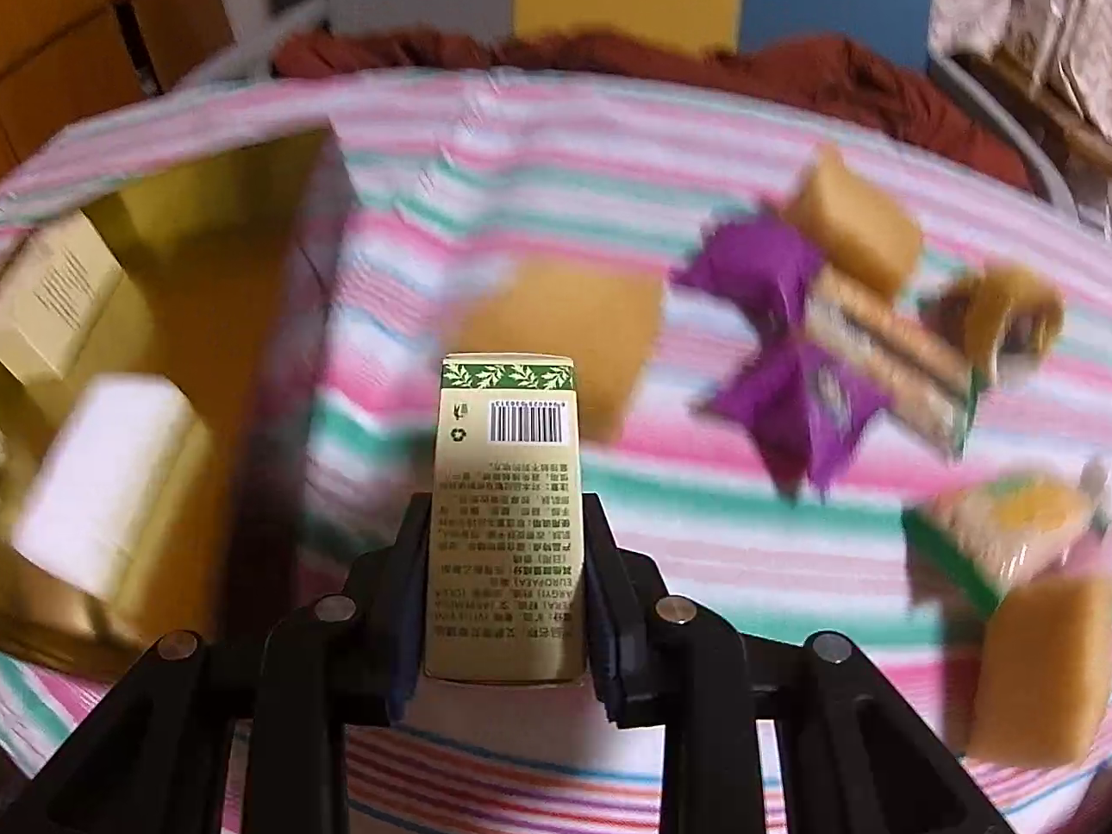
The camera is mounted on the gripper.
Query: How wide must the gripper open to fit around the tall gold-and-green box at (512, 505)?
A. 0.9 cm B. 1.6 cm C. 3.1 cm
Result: C
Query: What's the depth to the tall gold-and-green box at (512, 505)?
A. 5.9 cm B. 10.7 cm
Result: B
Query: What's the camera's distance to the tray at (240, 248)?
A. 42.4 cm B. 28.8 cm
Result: B
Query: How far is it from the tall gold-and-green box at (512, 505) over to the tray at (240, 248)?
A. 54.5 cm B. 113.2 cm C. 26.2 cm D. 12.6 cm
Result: C
